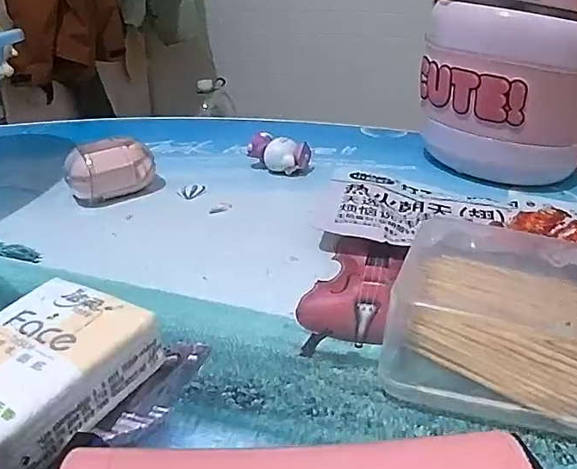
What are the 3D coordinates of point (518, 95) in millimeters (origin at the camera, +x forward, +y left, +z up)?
(249, -118, 74)

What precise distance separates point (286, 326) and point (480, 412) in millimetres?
69

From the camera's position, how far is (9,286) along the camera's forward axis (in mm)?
194

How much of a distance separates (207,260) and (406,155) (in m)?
0.170

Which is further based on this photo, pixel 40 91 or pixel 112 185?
pixel 40 91

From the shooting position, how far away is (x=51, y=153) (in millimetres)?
357

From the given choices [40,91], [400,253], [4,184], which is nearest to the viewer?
[400,253]

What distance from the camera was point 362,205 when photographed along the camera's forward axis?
22.6cm

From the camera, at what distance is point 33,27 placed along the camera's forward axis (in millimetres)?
1064

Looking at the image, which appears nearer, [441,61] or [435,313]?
[435,313]

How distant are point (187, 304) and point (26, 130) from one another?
1.139ft

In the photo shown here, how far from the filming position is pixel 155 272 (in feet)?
0.658

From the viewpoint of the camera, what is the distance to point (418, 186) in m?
0.278

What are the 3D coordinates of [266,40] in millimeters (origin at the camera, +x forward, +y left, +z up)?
(1639, 72, 632)

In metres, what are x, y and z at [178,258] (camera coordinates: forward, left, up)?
(0.211, 0.045, -0.009)

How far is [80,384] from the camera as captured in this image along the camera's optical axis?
11.8cm

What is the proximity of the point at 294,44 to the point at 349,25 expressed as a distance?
18.9cm

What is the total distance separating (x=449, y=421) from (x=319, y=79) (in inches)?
63.74

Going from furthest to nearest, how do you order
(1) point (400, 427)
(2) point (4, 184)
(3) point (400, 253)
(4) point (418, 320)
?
1. (2) point (4, 184)
2. (3) point (400, 253)
3. (4) point (418, 320)
4. (1) point (400, 427)

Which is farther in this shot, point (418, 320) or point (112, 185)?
point (112, 185)

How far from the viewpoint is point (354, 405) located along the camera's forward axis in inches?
5.37

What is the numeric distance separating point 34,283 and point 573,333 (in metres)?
0.198

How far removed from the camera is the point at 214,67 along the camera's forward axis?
1.734 m
